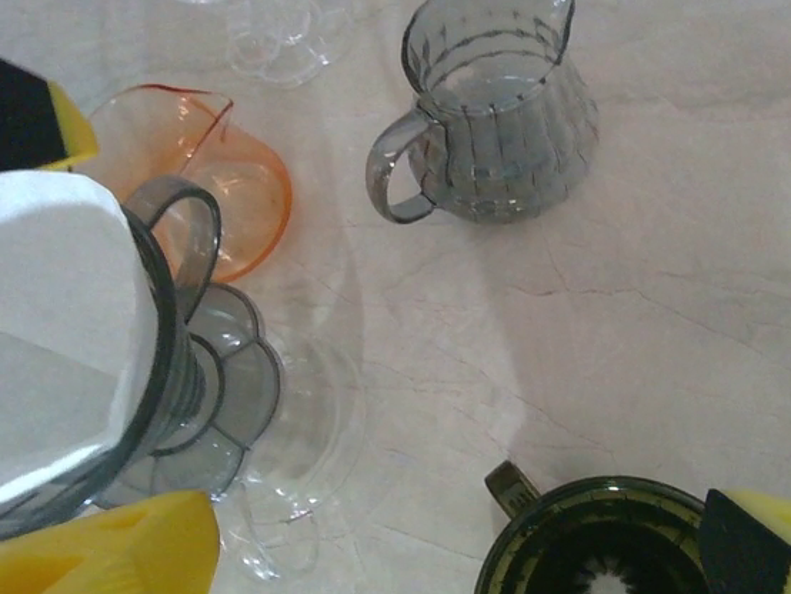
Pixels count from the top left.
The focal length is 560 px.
Scanning the camera image from right to left, does the smoky grey dripper at (236, 384) show up later than the gripper?
yes

If you traced a finger across the picture starting from its left side, would it hit the smoky grey dripper at (236, 384) after the white paper filter at (57, 320)?
yes

If the photo were rotated 90 degrees clockwise, which would be further right: the dark dripper at (607, 577) or the white paper filter at (57, 320)?
the white paper filter

To get the dark dripper at (607, 577) sharp after focusing on the white paper filter at (57, 320), would the focus have to move closer in?
no

If x increases rightward in the image, is the image x of the dark dripper at (607, 577) minus the image x of the white paper filter at (57, 320) positive or negative?
positive

Would nudging the dark dripper at (607, 577) a little to the left in the camera's view make the gap between the dark dripper at (607, 577) and the gripper smaller or larger?
smaller

